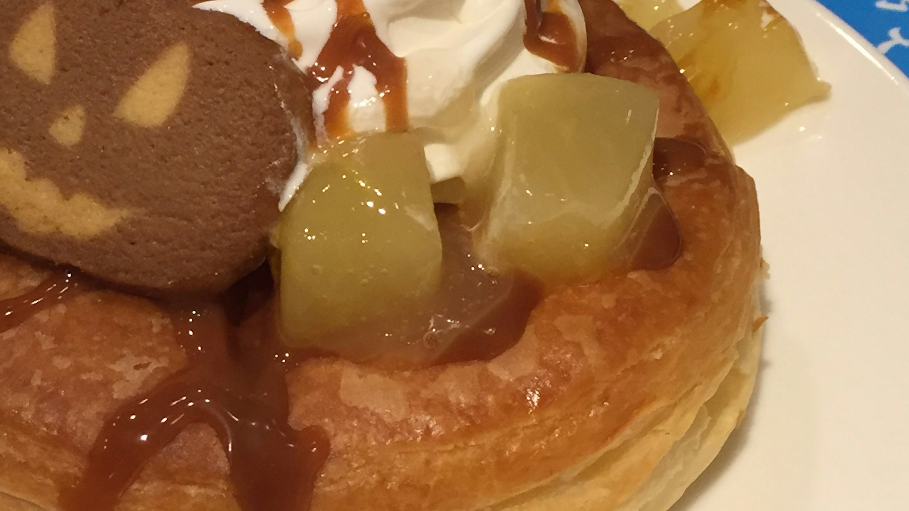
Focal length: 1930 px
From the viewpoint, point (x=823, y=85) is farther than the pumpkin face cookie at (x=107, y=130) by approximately 6 cm.
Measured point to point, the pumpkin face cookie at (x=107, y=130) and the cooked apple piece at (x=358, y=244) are 4 cm apart.
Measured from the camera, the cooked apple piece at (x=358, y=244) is 27 cm away.
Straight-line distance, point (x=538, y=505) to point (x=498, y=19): 7 cm.
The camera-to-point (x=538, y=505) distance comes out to 28 cm.
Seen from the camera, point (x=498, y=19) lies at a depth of 28 cm.
